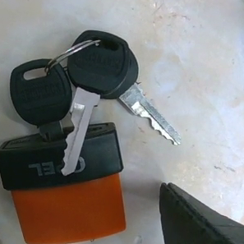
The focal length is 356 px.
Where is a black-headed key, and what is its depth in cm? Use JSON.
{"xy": [39, 97], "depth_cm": 13.0}
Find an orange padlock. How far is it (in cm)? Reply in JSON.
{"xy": [69, 204], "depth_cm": 13.3}
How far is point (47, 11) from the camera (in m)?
0.140
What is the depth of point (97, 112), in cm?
14.7
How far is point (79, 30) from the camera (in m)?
0.140
